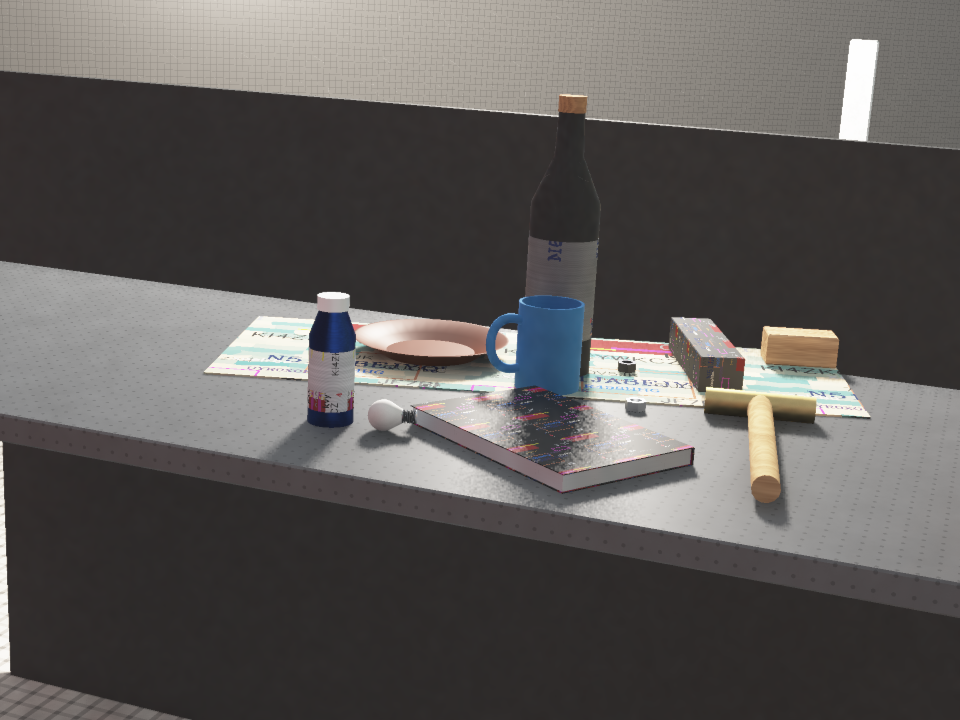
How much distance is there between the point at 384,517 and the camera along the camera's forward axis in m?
2.293

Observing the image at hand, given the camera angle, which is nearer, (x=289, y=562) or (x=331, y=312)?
(x=331, y=312)

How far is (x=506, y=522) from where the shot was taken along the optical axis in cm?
117.1

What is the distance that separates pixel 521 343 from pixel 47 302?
2.167 feet

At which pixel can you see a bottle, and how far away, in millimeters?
(331, 363), 1326 millimeters

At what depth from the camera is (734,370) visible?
1519 mm

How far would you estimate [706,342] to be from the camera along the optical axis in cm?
157.9

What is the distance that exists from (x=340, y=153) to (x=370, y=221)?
0.113 m

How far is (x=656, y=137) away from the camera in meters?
2.003

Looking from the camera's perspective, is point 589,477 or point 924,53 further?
point 924,53

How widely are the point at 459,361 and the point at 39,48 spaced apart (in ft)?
8.924

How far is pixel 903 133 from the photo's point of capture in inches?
199.75

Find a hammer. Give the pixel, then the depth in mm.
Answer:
[761, 429], 1320 mm

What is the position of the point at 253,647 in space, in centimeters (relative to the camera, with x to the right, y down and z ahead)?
(-38.9, 49.4, 244.0)

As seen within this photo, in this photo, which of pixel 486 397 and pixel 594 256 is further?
pixel 594 256

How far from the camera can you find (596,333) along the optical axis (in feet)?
6.885

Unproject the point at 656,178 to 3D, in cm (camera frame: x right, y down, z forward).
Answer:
(25.1, -25.8, 201.6)

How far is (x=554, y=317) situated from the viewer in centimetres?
145.9

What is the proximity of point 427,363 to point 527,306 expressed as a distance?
0.155 metres
